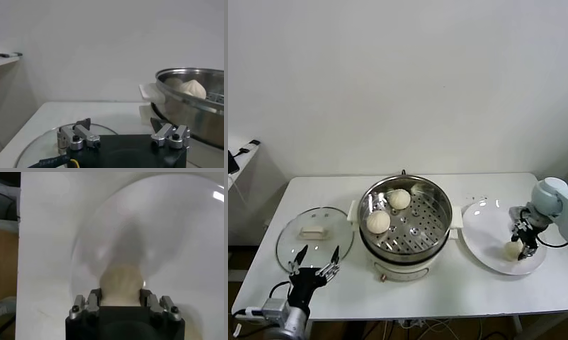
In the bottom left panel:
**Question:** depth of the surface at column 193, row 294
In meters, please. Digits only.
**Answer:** 0.248

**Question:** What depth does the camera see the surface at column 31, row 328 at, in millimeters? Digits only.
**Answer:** 263

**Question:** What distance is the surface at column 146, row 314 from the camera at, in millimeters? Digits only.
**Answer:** 150

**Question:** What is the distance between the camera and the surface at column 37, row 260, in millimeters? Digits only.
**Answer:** 256

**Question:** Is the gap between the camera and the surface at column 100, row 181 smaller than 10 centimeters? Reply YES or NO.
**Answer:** NO

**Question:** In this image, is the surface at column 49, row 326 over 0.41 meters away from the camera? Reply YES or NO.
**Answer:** NO

